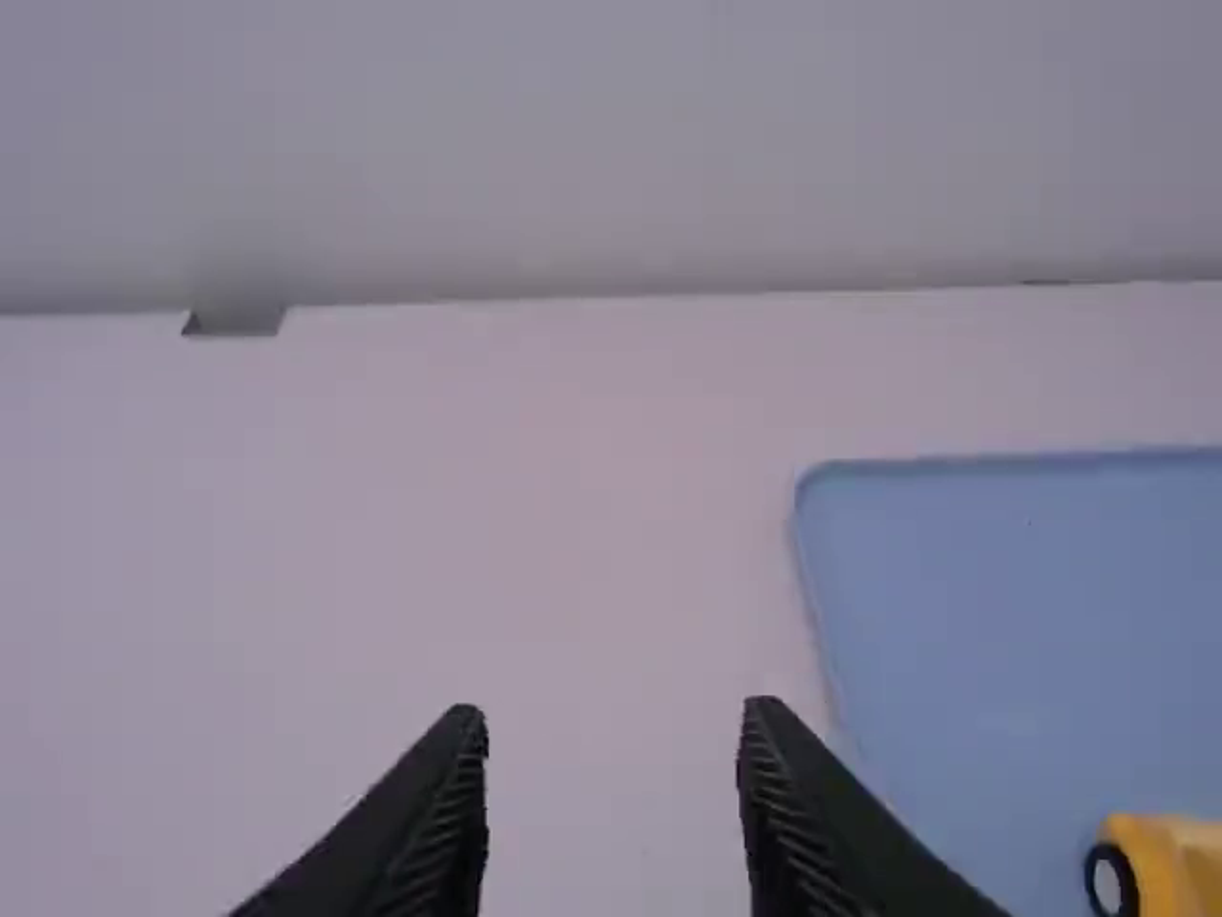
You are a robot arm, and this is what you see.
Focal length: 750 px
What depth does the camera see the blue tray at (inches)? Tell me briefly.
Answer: Maybe 13.4 in.
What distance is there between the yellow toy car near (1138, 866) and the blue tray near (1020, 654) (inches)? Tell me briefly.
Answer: Straight line: 4.0 in.
